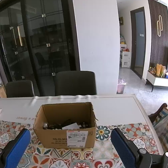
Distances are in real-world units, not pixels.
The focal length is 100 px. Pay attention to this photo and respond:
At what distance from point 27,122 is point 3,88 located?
67.95 inches

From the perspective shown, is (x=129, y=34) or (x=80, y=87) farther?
(x=129, y=34)

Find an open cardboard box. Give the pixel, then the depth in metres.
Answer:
(69, 139), 0.353 metres

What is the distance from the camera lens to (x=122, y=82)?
2.050 metres

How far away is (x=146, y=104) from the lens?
176.9 cm

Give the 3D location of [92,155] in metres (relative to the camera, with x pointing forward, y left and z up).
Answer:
(0.364, -0.045, -0.300)

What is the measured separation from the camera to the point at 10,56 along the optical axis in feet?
5.207

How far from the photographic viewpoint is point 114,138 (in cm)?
9.5

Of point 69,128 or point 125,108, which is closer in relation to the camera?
point 69,128

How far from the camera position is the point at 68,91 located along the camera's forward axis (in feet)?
3.093

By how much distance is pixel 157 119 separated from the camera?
1.725ft

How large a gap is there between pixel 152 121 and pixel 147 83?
7.457 feet

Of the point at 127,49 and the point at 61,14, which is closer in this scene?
the point at 61,14

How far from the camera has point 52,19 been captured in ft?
4.318

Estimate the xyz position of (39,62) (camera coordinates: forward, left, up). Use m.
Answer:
(1.621, 0.738, 0.392)

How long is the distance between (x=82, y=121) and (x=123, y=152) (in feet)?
1.483

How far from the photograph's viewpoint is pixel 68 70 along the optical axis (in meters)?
1.688

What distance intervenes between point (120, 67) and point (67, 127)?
3.677 meters
